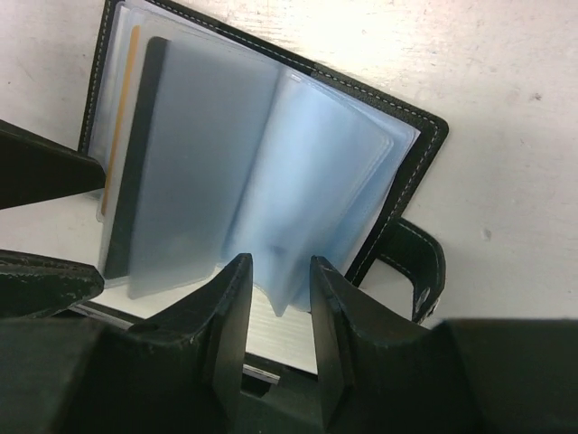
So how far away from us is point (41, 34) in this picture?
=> Around 17.6 centimeters.
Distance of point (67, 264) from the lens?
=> Around 11.3 centimeters.
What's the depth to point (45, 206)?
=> Around 20.8 centimeters.
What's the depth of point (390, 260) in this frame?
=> Around 15.5 centimeters.
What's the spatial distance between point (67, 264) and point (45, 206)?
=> Around 12.2 centimeters.
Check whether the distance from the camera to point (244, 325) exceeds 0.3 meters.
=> No.
